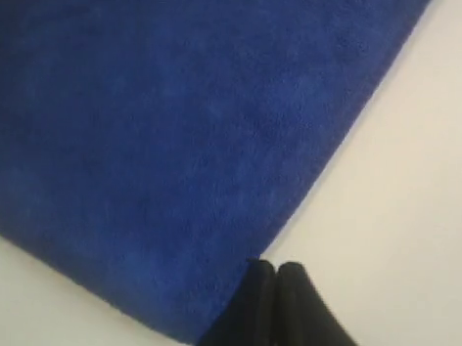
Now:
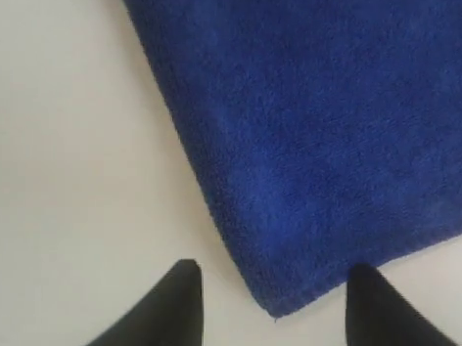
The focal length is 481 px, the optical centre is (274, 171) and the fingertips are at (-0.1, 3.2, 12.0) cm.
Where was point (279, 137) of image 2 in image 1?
[129, 228]
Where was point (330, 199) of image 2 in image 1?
[196, 242]
